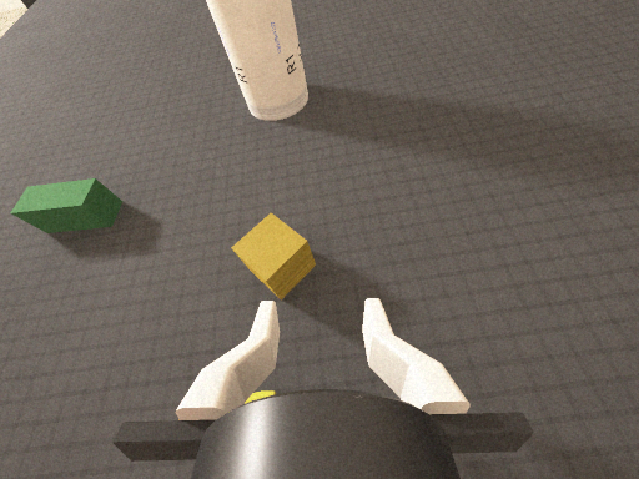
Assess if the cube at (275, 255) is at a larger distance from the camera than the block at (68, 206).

Nope

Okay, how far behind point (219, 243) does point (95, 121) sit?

About 0.111 meters

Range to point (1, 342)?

About 0.200 meters

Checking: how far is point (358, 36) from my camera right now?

About 0.339 meters

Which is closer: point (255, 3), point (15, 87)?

Point (255, 3)

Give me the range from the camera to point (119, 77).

About 0.373 meters

